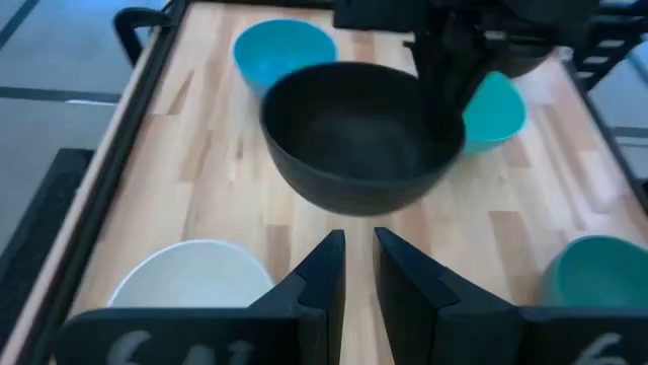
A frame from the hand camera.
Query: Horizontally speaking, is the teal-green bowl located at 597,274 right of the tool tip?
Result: Yes.
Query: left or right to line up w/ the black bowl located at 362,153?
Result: right
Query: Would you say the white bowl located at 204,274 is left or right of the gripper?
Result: left
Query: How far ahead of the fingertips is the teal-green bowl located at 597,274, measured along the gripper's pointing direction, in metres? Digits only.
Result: 0.226
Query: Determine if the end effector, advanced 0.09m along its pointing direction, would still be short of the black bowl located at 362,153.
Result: Yes.
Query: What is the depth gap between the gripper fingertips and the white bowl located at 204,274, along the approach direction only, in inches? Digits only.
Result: 7.5
